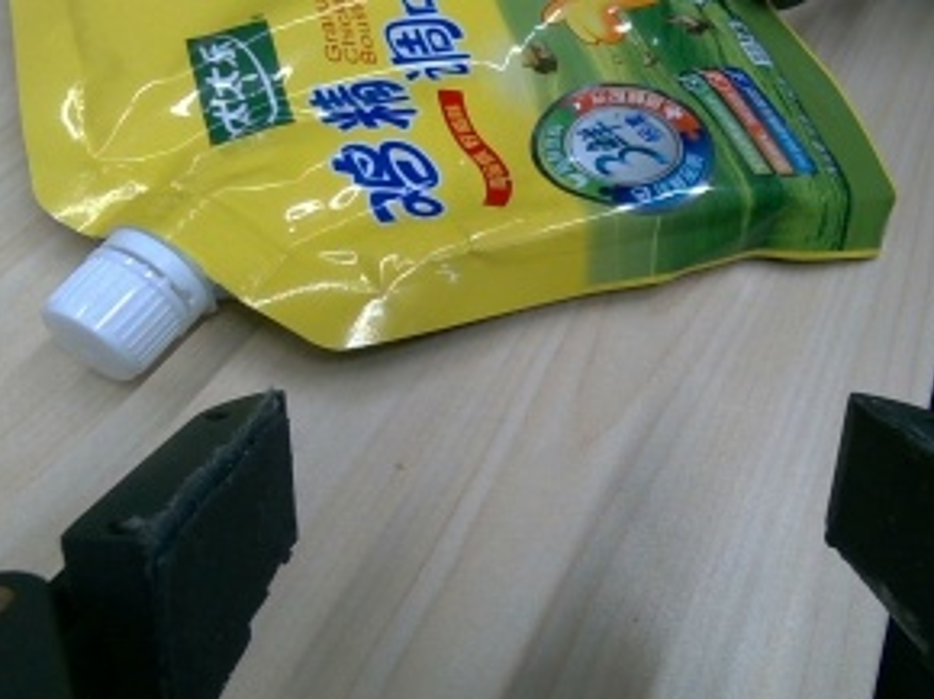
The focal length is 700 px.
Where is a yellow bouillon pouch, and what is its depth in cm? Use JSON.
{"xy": [394, 169], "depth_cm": 15.0}
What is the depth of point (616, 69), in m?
0.176
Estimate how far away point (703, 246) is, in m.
0.167
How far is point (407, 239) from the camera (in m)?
0.143
